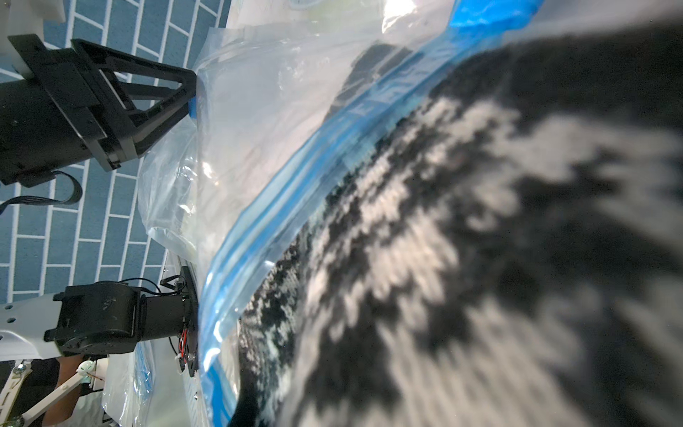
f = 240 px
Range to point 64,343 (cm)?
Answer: 28.7 centimetres
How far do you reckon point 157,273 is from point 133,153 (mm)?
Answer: 560 millimetres
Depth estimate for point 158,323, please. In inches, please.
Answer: 14.2 inches
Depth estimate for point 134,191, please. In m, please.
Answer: 0.522 metres
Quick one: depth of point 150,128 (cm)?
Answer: 19.5 centimetres
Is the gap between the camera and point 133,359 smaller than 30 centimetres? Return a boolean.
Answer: false
